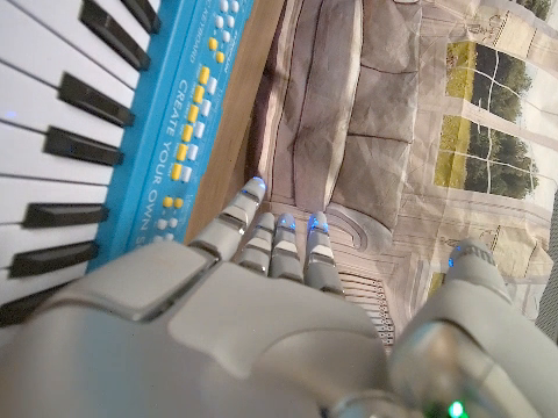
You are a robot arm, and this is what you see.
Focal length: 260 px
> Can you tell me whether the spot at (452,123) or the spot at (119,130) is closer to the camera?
The spot at (119,130).
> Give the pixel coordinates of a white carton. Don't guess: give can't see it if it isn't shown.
can't see it
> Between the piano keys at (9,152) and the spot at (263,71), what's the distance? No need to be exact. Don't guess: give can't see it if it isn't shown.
570 millimeters.
